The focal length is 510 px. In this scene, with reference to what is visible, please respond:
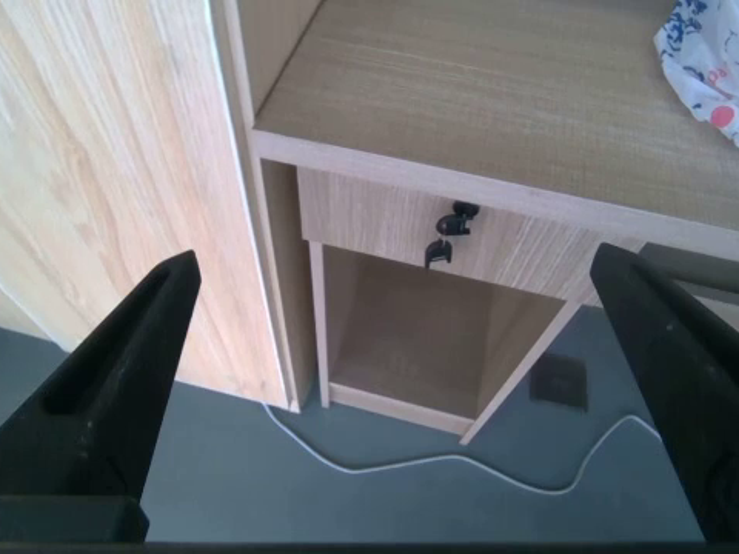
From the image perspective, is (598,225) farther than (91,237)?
No

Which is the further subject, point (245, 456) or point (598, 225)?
point (245, 456)

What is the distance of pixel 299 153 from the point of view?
0.374 metres

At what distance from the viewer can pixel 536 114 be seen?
39.6 cm

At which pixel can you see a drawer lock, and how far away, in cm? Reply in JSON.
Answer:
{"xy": [453, 231], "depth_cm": 40.3}

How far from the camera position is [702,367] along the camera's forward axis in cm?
8.9

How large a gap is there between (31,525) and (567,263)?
0.432 meters

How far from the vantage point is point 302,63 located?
412mm

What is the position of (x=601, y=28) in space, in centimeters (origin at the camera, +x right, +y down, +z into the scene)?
(21.5, -22.9, 47.2)

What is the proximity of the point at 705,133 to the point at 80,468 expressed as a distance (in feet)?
1.540

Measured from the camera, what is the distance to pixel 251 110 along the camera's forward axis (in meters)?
0.364

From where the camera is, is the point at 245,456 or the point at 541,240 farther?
the point at 245,456

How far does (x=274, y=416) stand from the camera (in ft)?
3.103

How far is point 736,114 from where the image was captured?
14.91 inches

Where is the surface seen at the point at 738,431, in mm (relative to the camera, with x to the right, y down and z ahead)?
(59, 25, 81)

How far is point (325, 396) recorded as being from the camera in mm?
889

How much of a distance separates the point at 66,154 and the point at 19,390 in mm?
750

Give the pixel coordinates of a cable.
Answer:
(459,457)

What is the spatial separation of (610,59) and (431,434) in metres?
0.709
